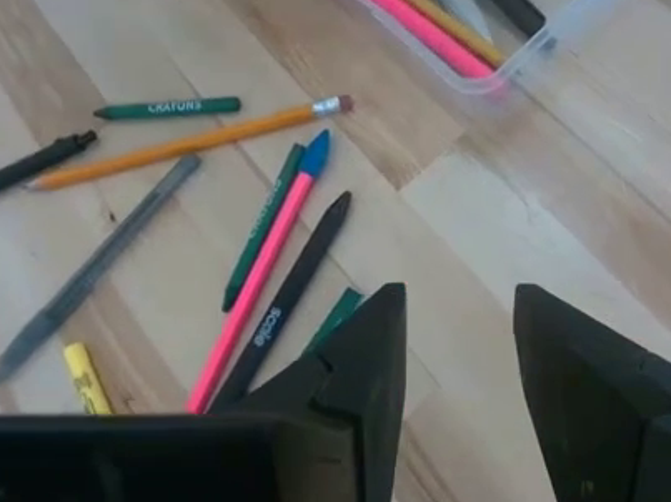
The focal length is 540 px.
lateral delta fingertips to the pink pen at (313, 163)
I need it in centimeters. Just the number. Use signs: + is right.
-5.8
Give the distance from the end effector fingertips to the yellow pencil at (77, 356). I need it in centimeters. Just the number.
23.5
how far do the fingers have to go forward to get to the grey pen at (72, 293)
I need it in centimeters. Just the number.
14.8
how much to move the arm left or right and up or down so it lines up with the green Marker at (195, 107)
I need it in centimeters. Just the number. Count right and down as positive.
-12.7, -0.6
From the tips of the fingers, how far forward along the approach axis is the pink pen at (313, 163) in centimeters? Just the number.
16.0
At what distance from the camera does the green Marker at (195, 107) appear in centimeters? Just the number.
29.1
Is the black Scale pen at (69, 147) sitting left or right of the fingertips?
left
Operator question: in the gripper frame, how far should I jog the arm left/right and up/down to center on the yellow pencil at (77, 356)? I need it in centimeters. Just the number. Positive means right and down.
-17.2, 10.2
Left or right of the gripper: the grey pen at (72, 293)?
left
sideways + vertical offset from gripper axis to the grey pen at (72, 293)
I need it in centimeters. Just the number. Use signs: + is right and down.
-18.5, 8.1
